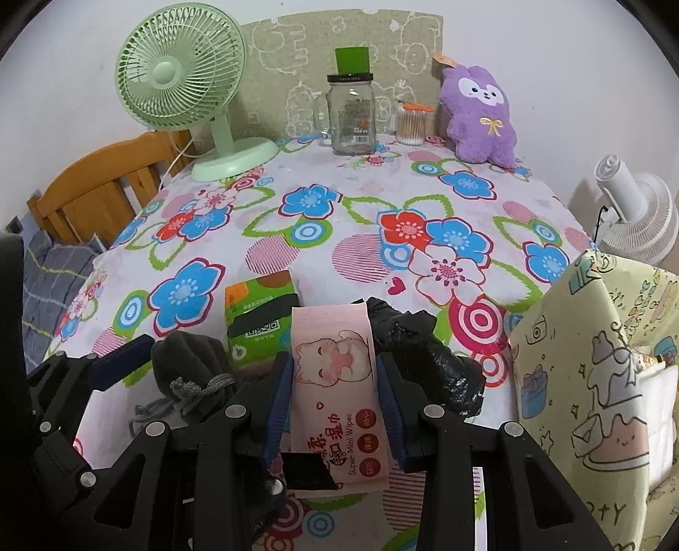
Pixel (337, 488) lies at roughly 8.6 centimetres from the camera.
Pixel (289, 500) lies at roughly 11.0 centimetres from the camera.
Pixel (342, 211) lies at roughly 29.6 centimetres from the camera.
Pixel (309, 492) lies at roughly 8.5 centimetres from the camera.
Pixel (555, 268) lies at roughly 21.7 centimetres from the camera.
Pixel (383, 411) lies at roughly 9.5 centimetres from the camera.
